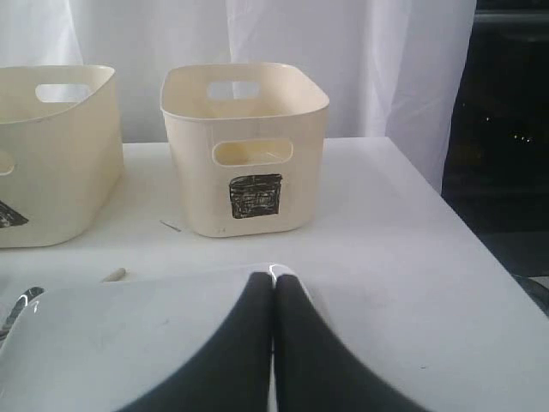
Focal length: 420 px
By my estimate, the large white plate located at (111, 342) is 0.34 metres from the camera.
The camera is separated from pixel (419, 35) by 0.70 metres.
The camera's distance to pixel (70, 307) is greater than its distance to pixel (241, 385) by 0.29 metres.
Pixel (493, 313) sits 0.37 metres from the camera.
Pixel (181, 166) has a depth from the camera of 0.43 metres.
The estimated distance from pixel (517, 361) to the large white plate located at (111, 342) is 0.32 metres.
